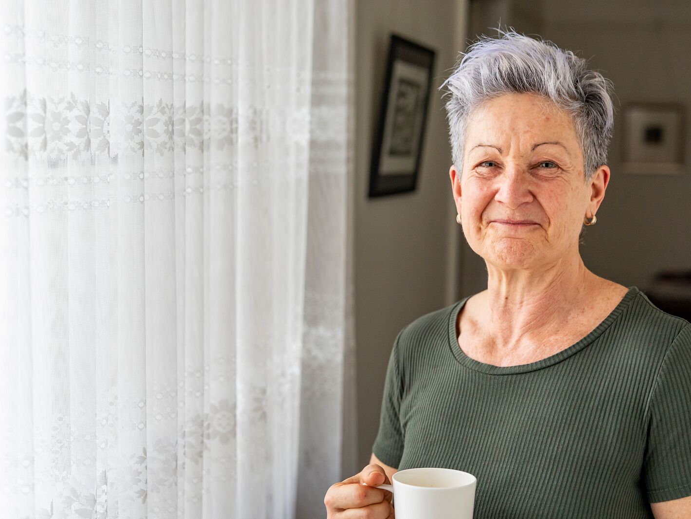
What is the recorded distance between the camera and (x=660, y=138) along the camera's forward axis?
121 inches

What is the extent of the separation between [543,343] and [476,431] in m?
0.16

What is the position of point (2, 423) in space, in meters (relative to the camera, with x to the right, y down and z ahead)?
(-0.46, 0.22, 0.96)

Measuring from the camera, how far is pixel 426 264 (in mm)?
3220

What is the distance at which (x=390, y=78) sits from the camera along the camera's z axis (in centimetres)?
246

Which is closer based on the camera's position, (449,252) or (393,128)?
(393,128)

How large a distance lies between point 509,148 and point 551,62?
0.44 feet

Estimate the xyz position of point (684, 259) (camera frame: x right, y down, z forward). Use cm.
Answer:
(144, 0, 309)

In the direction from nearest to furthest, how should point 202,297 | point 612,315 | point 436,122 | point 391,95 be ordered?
point 612,315 → point 202,297 → point 391,95 → point 436,122

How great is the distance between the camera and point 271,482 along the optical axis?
1.68 m

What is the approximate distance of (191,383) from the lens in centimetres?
134

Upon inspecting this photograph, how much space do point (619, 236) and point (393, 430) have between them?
7.40 ft

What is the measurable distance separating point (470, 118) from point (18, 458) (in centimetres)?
80

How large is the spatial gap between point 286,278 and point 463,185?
2.30 feet

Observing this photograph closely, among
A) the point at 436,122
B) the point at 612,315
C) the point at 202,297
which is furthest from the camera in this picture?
the point at 436,122

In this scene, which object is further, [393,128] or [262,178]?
[393,128]

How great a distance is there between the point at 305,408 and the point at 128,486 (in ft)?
2.56

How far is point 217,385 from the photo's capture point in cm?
143

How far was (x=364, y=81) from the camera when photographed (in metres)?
2.37

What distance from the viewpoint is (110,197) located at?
43.8 inches

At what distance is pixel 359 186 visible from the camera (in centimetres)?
241

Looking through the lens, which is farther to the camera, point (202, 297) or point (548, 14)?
point (548, 14)

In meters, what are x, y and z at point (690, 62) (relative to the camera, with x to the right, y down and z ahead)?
(1.43, -0.81, 3.01)
